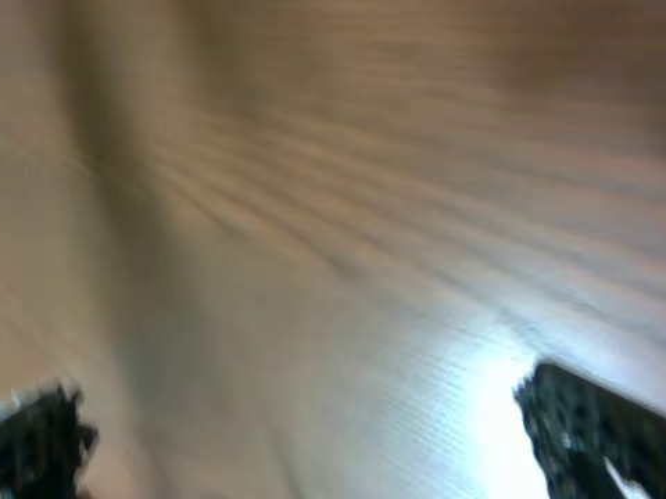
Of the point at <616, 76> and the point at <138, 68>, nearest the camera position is the point at <616, 76>.
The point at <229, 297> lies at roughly 271 mm from the camera.
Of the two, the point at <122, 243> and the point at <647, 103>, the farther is the point at <122, 243>.
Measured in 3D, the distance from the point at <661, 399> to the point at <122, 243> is 332 mm.
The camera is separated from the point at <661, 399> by 152 mm.
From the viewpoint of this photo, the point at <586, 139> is 151 mm away.
